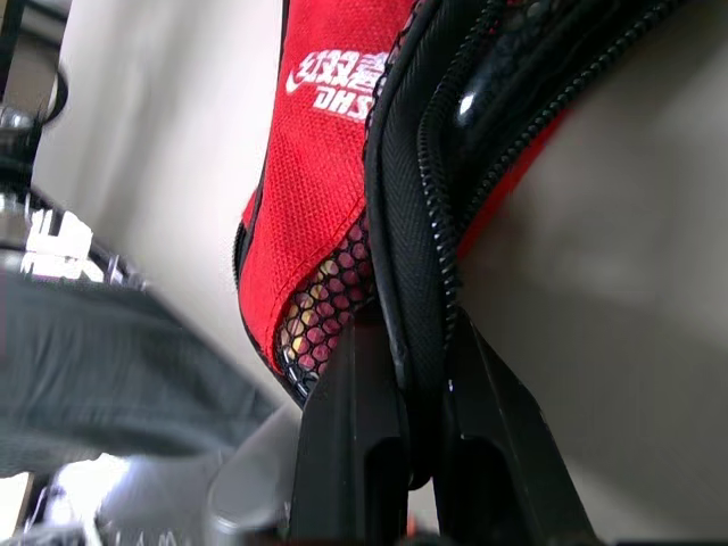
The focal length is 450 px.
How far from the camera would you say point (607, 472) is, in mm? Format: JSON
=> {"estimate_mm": 89}
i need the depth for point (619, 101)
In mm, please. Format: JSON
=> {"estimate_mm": 87}
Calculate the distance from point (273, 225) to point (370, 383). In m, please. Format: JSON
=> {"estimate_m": 0.05}
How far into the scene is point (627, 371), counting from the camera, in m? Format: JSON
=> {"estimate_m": 0.09}
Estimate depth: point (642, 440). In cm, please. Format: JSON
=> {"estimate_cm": 9}
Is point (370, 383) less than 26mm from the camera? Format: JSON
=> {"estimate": false}
